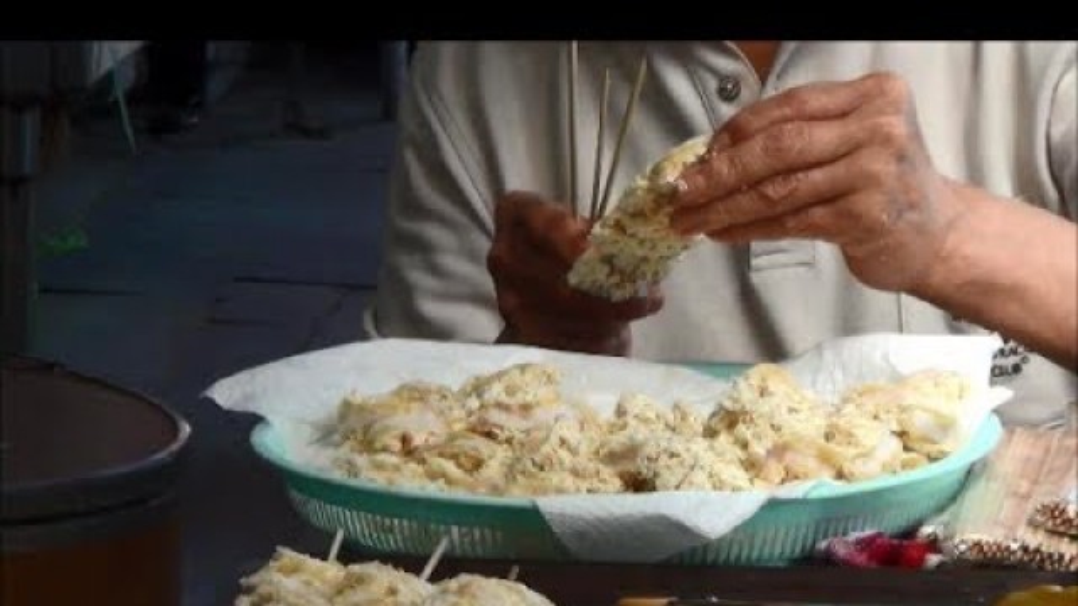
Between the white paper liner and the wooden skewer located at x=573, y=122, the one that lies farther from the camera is the wooden skewer.
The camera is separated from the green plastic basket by 150 cm.
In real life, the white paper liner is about 43 cm long.
